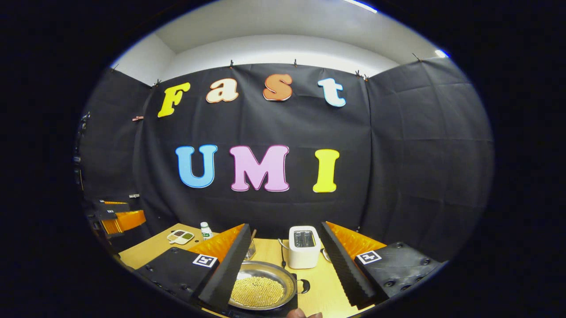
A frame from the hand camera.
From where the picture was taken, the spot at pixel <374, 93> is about 33 in away.
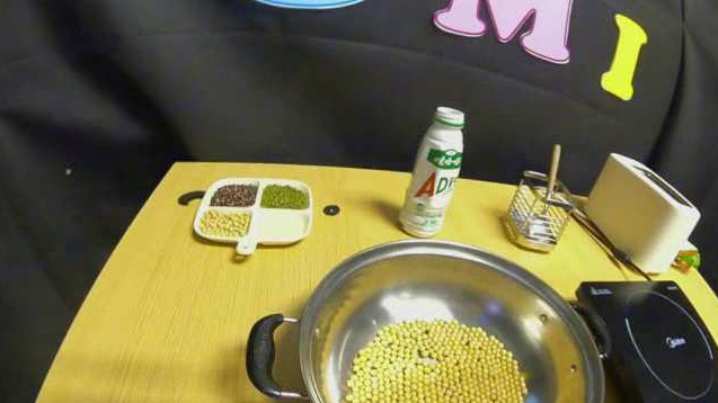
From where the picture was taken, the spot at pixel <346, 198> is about 23 in away.
